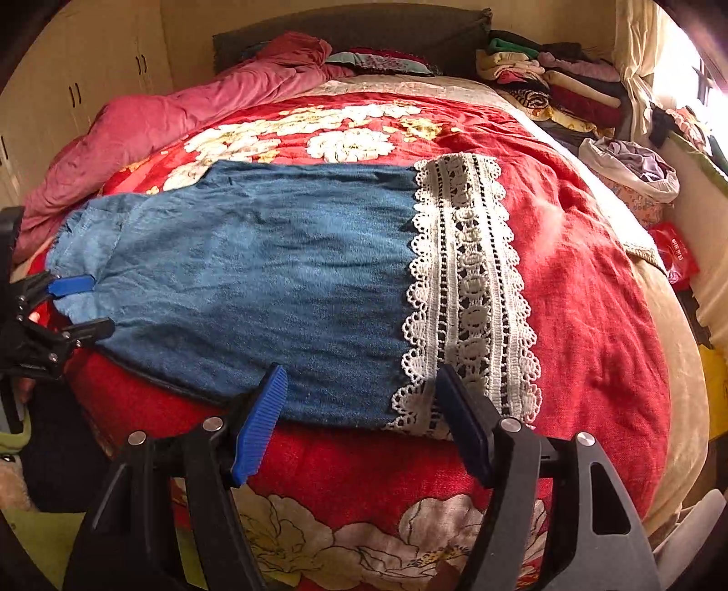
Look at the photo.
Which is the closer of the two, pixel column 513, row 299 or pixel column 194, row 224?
Pixel column 513, row 299.
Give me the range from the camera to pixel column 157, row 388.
12.6cm.
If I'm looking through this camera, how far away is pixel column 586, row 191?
21.8cm.
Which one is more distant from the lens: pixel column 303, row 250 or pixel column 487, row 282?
Pixel column 303, row 250.
